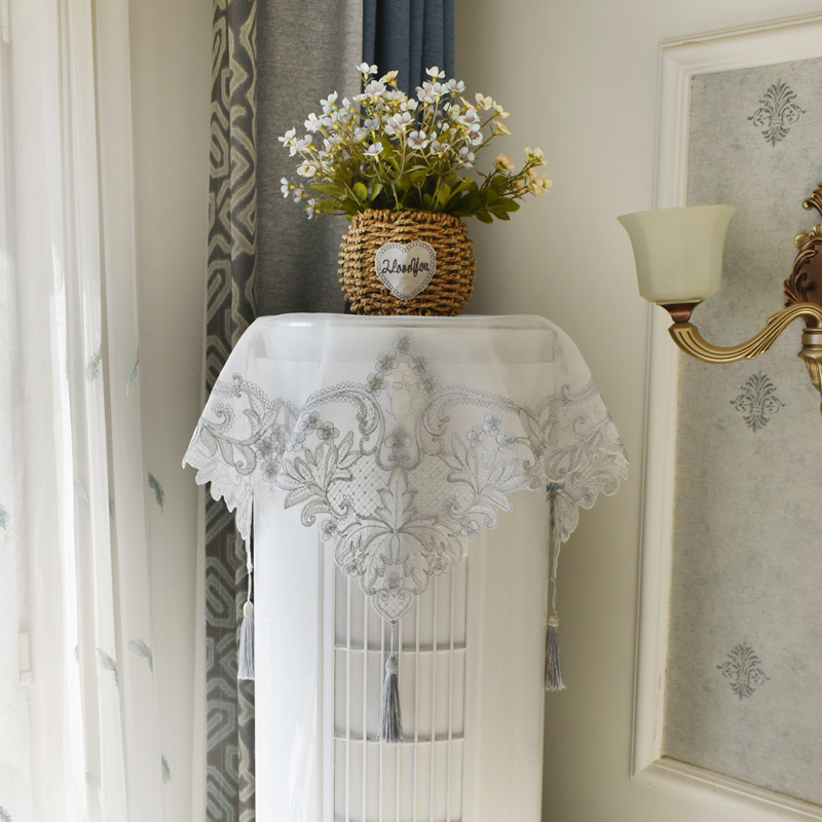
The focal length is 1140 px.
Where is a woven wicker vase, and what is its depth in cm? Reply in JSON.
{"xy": [405, 232], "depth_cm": 141.8}
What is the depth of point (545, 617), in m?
1.43
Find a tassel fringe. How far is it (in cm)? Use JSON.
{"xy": [390, 702], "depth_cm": 132.7}
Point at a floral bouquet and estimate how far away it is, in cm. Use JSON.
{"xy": [407, 153], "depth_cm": 141.4}
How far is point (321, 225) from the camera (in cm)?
167.5
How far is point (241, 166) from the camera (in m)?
1.52
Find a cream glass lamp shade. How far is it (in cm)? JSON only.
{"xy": [678, 251], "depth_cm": 141.2}
